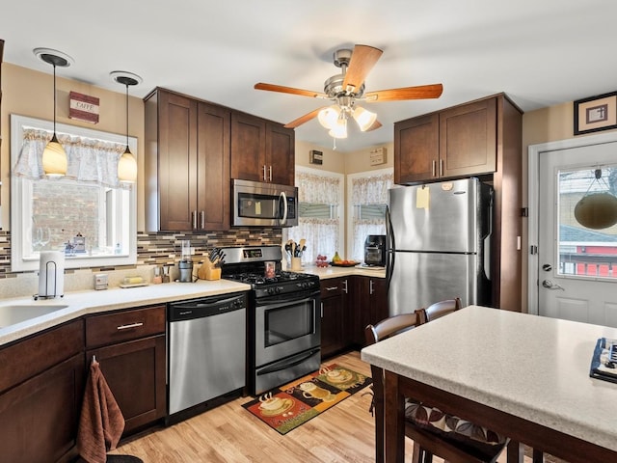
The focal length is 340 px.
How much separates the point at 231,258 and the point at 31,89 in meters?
1.90

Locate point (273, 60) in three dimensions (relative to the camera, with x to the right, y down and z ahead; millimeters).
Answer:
(-226, -1100, 2180)

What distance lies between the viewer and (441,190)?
2.81 metres

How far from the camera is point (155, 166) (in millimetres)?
2658

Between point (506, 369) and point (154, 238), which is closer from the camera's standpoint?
point (506, 369)

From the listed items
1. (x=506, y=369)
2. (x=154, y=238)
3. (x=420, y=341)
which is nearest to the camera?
(x=506, y=369)

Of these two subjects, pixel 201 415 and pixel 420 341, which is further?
pixel 201 415

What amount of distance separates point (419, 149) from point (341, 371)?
2206 mm

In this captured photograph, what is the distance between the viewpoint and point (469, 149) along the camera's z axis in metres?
2.87

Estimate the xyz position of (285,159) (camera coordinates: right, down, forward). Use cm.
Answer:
(-23, -74, 349)

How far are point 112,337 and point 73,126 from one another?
1.55 meters

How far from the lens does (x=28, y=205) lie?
2.30 metres

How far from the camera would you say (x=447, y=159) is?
301 cm

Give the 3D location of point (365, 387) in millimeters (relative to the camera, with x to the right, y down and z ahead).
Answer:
(479, 1299, 2830)

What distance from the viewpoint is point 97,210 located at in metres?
2.67

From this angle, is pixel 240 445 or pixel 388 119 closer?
pixel 240 445

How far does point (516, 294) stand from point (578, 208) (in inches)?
34.4

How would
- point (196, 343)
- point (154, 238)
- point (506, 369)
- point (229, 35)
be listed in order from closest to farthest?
1. point (506, 369)
2. point (229, 35)
3. point (196, 343)
4. point (154, 238)

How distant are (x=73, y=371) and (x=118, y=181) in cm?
144

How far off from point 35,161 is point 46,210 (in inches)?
13.4

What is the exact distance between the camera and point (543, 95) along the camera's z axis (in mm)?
2711

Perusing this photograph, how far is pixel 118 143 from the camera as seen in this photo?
268 cm

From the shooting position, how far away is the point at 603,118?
2.65m
